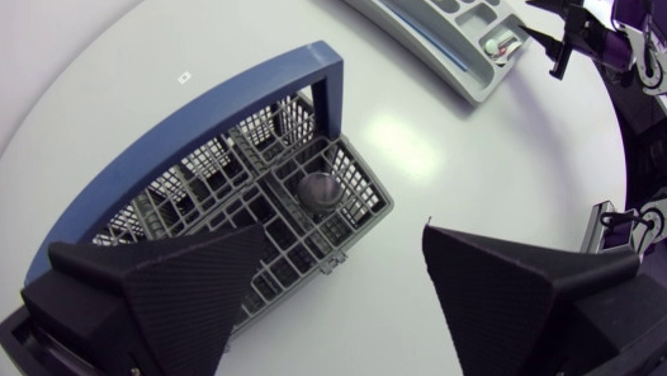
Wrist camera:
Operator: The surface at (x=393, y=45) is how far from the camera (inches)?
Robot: roughly 15 in
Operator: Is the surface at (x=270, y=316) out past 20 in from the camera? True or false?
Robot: false
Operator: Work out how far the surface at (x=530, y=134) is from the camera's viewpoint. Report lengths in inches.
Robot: roughly 14 in
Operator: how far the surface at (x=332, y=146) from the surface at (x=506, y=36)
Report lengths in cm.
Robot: roughly 47 cm
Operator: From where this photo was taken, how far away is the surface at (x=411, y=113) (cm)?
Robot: roughly 35 cm
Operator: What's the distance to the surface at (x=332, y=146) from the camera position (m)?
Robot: roughly 0.20 m
